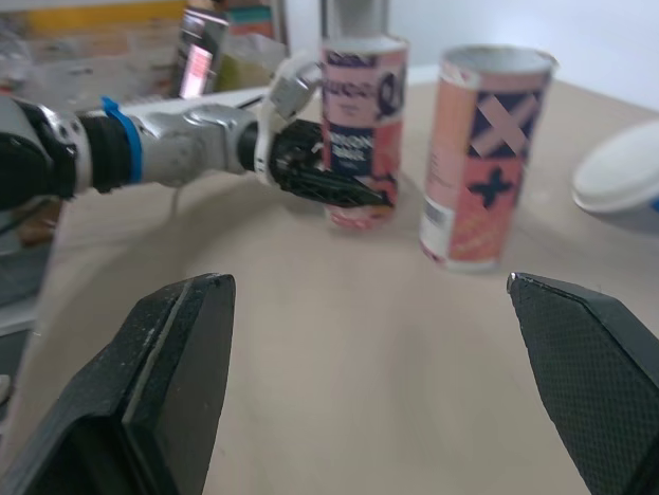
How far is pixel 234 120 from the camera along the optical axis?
377 mm

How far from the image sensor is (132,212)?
1.298 feet

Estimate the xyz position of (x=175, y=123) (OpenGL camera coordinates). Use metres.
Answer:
(-0.134, 0.108, -0.358)

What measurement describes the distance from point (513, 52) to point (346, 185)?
5.84 inches

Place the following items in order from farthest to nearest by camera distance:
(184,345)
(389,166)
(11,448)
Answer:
(389,166) → (11,448) → (184,345)

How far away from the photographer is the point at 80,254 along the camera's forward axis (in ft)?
1.129

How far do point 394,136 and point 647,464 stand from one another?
293mm

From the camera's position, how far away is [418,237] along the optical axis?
1.142 feet

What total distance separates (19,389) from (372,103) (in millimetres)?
291

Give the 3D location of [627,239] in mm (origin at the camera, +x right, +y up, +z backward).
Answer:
(250, 7, -342)

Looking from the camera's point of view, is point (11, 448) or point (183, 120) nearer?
point (11, 448)

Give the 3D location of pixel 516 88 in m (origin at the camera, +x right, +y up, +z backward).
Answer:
(0.108, 0.092, -0.236)

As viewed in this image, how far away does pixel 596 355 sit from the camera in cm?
6.9

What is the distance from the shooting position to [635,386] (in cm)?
6.1

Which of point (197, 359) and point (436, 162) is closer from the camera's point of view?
point (197, 359)

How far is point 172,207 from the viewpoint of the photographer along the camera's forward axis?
0.399 m

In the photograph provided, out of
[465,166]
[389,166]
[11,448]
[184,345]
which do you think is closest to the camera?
[184,345]

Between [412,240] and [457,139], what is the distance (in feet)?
0.336

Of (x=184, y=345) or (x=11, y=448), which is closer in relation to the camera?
(x=184, y=345)

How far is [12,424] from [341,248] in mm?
237

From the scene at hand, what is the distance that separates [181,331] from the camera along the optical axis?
6.6cm

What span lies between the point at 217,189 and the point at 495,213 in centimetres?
27.3

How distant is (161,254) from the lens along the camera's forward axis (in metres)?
0.341
